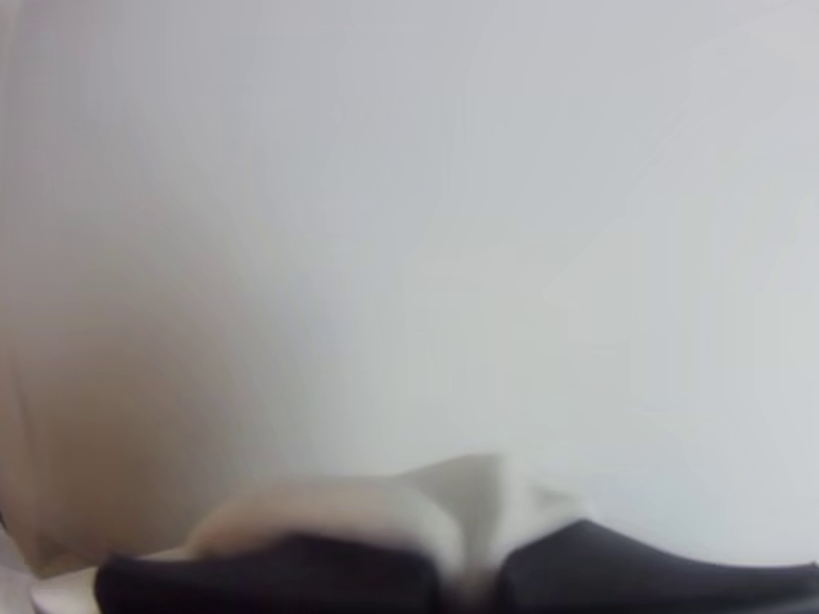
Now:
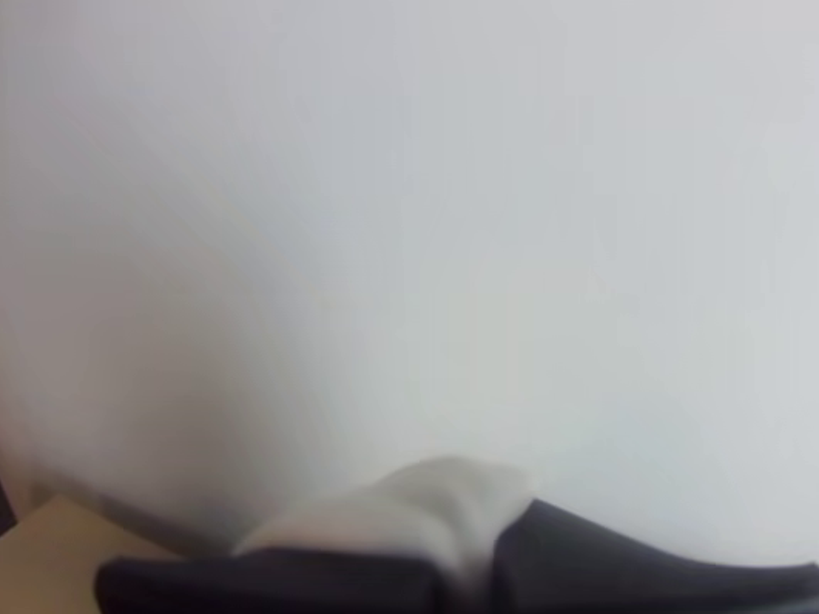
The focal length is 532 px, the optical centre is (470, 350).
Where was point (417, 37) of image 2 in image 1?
[428, 127]
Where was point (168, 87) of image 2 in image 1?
[181, 163]
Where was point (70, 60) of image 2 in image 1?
[83, 125]
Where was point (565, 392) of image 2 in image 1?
[573, 480]
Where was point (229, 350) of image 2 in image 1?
[241, 429]
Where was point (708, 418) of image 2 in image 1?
[713, 502]
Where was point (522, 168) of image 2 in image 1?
[532, 263]
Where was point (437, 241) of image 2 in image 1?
[448, 333]
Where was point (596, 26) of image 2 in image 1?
[605, 118]
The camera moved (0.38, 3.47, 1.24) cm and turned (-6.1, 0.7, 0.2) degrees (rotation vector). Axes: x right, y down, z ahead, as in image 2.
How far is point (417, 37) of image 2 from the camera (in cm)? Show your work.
Same point in image 1: (428, 127)
Lens distortion: too large to triangulate
Estimated depth ≈ 45.5 cm
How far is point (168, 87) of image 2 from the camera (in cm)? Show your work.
Same point in image 1: (181, 163)
Lens distortion: too large to triangulate
Estimated depth ≈ 53.4 cm
